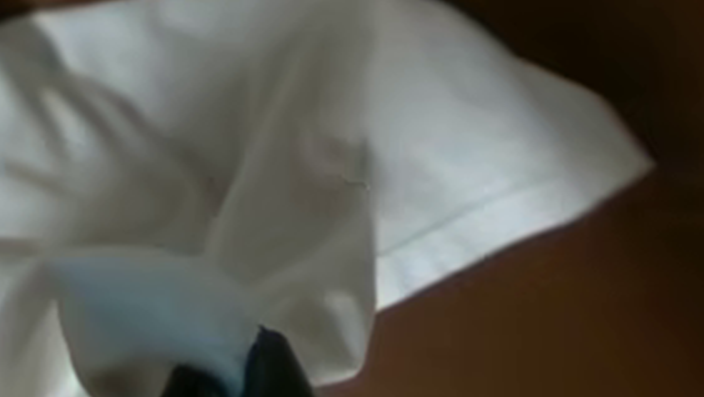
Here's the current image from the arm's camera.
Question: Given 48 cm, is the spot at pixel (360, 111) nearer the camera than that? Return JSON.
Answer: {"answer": true}

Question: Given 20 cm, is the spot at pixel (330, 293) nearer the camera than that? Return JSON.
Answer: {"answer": false}

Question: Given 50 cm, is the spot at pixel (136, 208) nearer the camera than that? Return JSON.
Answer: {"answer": true}

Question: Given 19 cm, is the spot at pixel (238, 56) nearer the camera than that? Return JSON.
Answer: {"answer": false}

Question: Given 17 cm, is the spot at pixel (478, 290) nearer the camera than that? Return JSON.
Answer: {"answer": false}

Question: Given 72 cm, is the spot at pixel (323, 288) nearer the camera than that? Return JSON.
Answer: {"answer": true}

